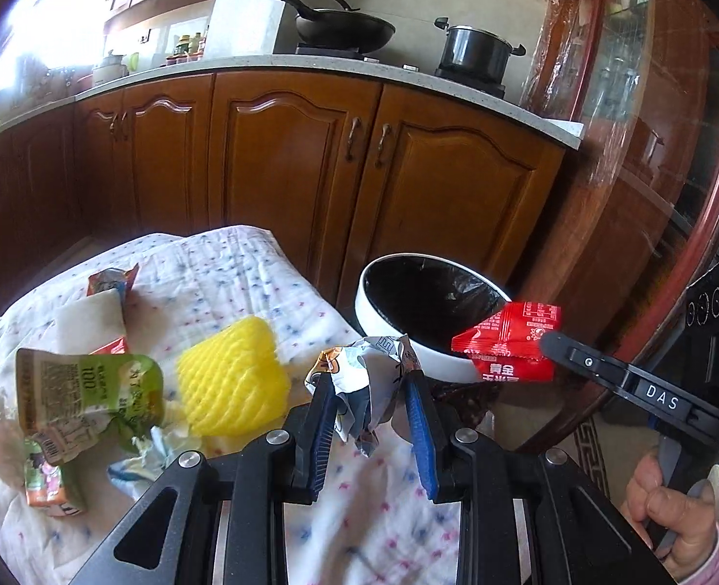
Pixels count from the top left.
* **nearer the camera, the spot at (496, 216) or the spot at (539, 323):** spot at (539, 323)
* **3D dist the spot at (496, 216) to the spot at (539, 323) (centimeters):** 59
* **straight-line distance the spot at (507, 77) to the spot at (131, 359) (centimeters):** 137
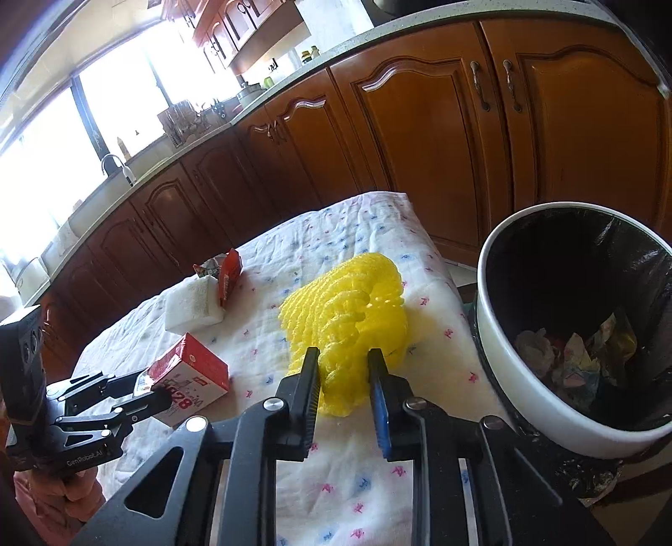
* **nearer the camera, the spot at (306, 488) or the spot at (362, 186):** spot at (306, 488)
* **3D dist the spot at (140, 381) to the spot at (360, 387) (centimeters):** 19
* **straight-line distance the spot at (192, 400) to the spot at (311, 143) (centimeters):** 98
